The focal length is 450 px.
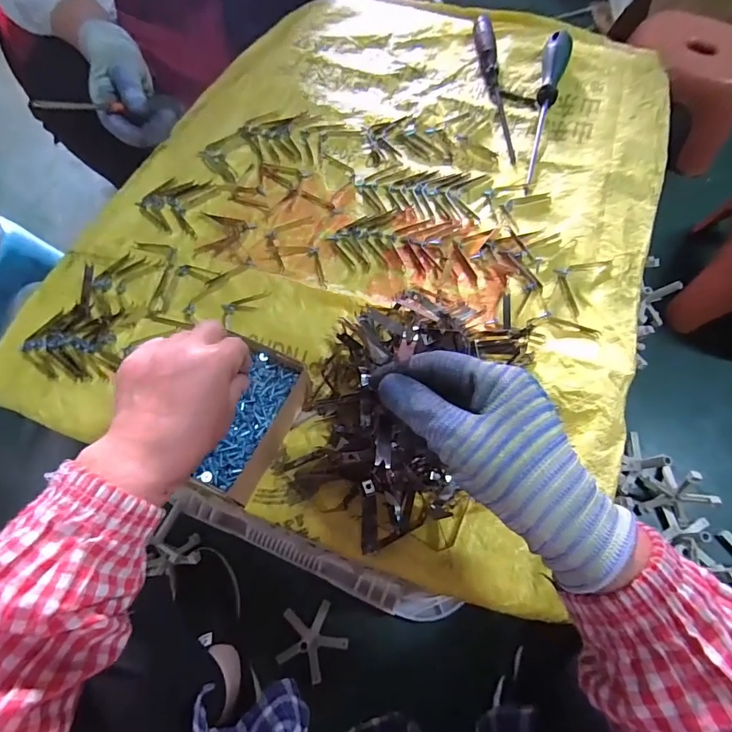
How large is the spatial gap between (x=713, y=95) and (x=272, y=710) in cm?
134.2

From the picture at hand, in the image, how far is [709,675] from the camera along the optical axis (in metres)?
0.195

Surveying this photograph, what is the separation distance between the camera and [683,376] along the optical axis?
862mm

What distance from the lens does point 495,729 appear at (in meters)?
0.384

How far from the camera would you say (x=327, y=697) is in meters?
0.672

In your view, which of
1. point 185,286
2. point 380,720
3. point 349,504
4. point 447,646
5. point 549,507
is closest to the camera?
point 549,507

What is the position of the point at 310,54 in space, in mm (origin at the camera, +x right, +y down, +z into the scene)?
(-76, -428, 613)

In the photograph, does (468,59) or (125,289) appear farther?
(468,59)

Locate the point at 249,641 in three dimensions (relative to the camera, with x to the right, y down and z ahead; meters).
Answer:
(-0.177, 0.418, 0.676)

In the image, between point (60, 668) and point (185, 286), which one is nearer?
point (60, 668)

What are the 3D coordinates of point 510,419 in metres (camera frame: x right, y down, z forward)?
(0.075, 0.028, 0.231)

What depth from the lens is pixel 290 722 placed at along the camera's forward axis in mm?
437

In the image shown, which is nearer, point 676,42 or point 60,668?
point 60,668

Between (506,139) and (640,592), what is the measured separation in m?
0.517

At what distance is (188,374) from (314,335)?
0.171m

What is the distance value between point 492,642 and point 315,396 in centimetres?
50.8

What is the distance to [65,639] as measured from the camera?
23.8 cm

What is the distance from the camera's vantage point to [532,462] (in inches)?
8.75

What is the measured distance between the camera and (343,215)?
1.692 feet

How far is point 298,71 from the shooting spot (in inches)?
23.79

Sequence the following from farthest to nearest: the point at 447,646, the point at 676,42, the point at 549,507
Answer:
the point at 676,42 > the point at 447,646 > the point at 549,507

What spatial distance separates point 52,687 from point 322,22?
773mm

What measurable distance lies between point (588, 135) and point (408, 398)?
1.580 feet
